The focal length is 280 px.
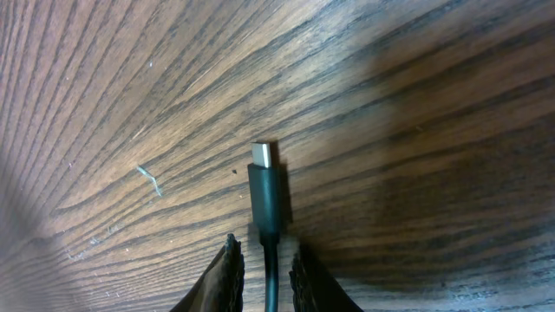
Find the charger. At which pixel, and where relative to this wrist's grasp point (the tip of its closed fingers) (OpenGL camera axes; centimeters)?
(266, 198), offset (-0.2, 2.1, 0.6)

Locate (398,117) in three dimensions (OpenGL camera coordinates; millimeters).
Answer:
(31, 9, -69)

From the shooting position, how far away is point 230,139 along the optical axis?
0.315ft

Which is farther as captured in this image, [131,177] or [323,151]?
[131,177]

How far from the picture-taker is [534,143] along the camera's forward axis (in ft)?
0.193

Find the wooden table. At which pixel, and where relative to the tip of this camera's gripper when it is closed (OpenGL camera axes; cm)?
[416,104], offset (3.4, 4.7, 2.8)

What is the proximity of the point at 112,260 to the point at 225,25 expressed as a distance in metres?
0.154

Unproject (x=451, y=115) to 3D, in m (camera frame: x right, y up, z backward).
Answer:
(0.041, 0.009, -0.064)

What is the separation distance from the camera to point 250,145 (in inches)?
3.67

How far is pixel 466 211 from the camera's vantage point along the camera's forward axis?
0.069m

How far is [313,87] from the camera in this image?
7.7 centimetres

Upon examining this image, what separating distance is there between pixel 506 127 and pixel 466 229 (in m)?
0.027

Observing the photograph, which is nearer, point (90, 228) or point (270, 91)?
point (270, 91)

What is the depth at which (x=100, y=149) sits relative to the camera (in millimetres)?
135

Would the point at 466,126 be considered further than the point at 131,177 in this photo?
No

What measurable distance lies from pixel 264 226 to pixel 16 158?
0.635 ft

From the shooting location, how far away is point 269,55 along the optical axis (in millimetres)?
80

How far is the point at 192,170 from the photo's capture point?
0.110 meters

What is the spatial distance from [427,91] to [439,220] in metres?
0.033
